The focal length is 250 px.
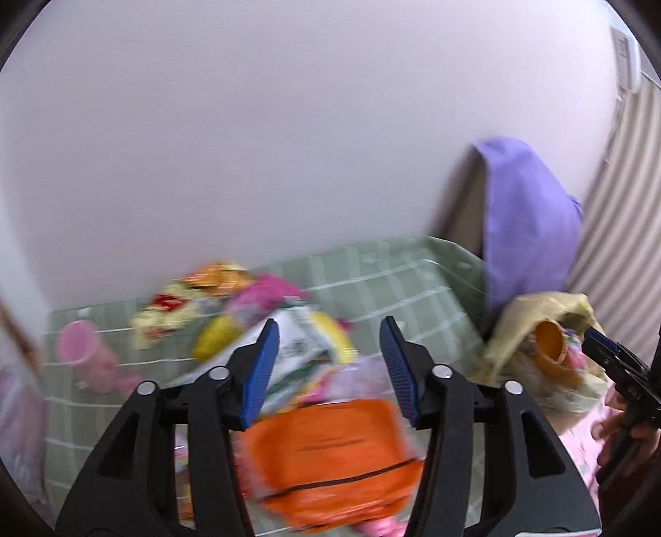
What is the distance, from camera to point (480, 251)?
34.9 cm

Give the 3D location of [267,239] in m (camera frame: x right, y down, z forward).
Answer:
(-0.065, -0.028, 0.269)

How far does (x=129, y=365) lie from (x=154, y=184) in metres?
0.190

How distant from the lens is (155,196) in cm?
18.2

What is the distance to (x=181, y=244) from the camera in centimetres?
22.5

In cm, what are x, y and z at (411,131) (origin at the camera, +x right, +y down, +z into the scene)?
(9.3, -15.0, 24.6)

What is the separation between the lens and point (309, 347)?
20.5cm

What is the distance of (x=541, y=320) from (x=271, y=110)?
0.389 m

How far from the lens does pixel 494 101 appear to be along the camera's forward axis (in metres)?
0.253

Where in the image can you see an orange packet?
(331, 455)

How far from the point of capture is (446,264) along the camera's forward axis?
0.381 m

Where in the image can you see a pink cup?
(83, 351)

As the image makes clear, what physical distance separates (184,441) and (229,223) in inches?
8.58

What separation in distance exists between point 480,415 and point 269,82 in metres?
0.240

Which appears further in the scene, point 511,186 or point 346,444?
point 511,186

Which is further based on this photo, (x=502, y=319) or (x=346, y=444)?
(x=502, y=319)

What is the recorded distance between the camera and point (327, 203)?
0.270 meters

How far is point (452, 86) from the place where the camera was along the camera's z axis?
219 mm

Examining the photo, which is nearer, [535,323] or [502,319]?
[535,323]
